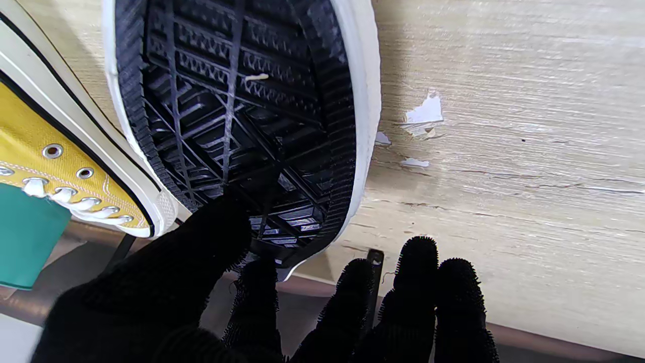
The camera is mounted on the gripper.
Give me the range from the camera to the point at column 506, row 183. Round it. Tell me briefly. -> The point at column 506, row 183 lies at roughly 0.13 metres from the camera.
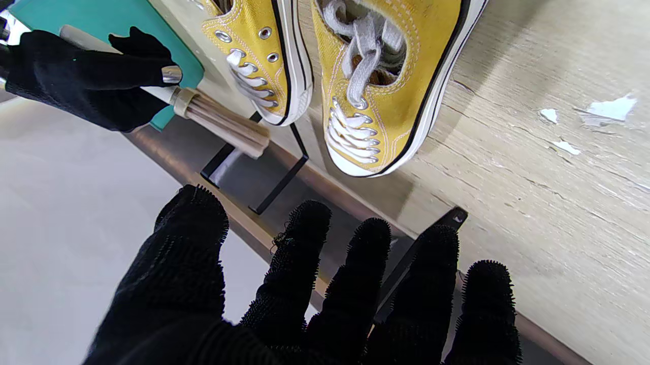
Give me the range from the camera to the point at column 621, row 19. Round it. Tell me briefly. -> The point at column 621, row 19 lies at roughly 0.09 metres from the camera.
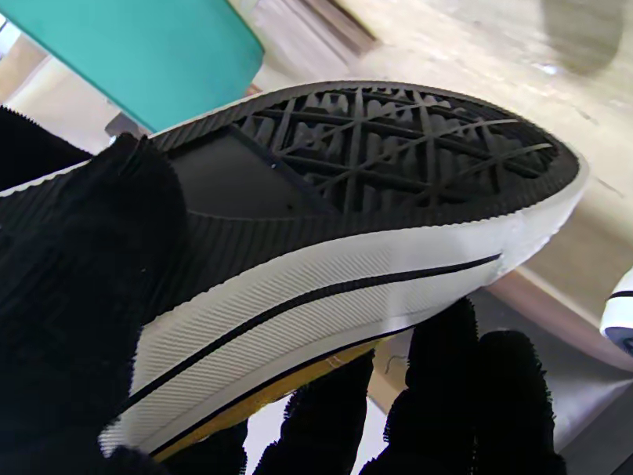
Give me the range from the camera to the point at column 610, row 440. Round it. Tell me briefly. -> The point at column 610, row 440 lies at roughly 0.42 metres from the camera.
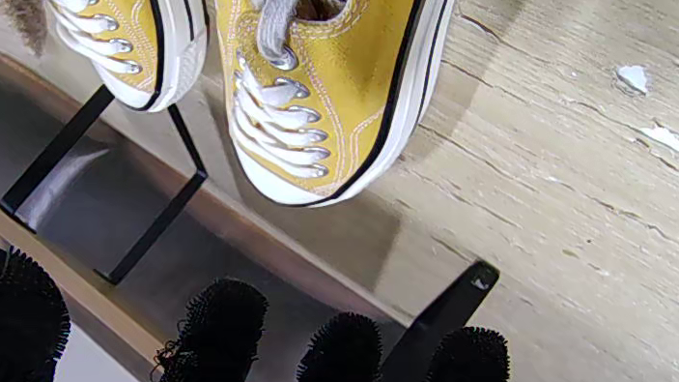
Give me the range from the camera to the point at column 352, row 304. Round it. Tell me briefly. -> The point at column 352, row 304 lies at roughly 0.55 metres from the camera.
